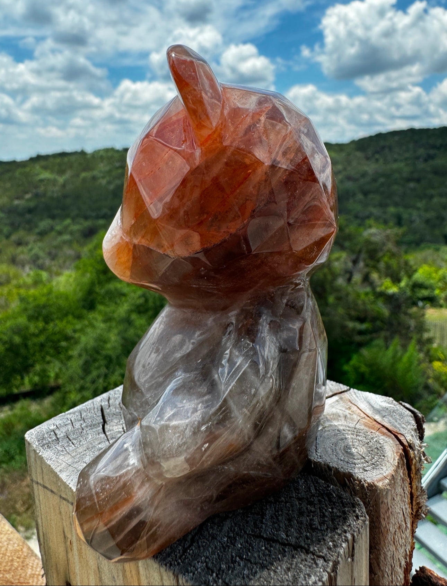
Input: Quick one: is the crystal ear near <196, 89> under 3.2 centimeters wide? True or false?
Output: True
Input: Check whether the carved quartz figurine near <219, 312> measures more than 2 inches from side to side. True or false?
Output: True
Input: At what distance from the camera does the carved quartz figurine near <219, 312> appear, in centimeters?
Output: Approx. 26 centimeters
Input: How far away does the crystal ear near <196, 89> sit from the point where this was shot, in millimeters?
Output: Approx. 224 millimeters
